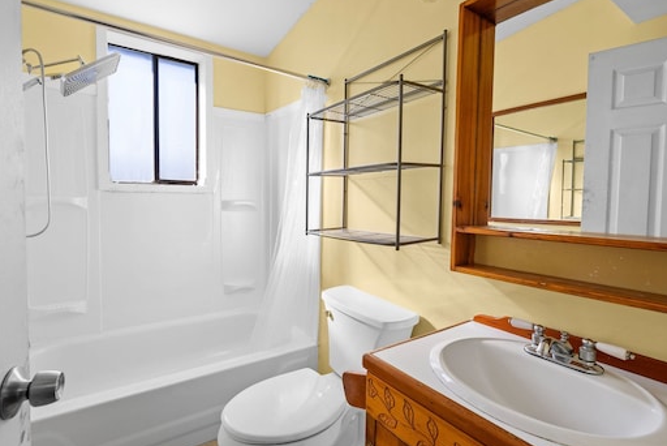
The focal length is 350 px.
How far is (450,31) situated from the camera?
53.5 inches

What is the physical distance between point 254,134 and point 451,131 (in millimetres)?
1683

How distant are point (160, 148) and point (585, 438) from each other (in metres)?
2.61

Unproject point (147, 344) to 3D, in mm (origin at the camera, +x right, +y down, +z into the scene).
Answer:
(-1249, 815, 2274)

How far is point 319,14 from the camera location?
81.4 inches

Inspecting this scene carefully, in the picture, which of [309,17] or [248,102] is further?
[248,102]

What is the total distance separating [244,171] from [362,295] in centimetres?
143

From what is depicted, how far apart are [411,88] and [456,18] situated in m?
0.29

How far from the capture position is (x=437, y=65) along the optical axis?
55.4 inches

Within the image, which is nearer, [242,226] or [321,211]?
[321,211]

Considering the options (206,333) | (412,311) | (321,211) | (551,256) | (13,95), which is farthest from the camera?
(206,333)

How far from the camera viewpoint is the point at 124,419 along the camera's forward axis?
1.49 metres

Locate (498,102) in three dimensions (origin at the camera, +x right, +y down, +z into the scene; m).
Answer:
(0.55, -0.41, 1.23)

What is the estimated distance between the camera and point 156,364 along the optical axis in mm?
2303

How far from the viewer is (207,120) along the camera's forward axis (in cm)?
243

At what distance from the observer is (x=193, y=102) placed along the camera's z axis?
2531mm

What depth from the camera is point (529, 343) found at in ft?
3.55

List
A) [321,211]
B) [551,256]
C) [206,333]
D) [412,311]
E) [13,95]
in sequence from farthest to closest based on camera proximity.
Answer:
1. [206,333]
2. [321,211]
3. [412,311]
4. [551,256]
5. [13,95]

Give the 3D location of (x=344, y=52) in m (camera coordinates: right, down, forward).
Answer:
(0.05, -0.92, 1.89)

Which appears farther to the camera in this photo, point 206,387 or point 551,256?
point 206,387

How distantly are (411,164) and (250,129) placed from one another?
164cm

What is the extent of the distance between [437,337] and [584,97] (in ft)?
2.62

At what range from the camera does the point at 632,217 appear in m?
0.94
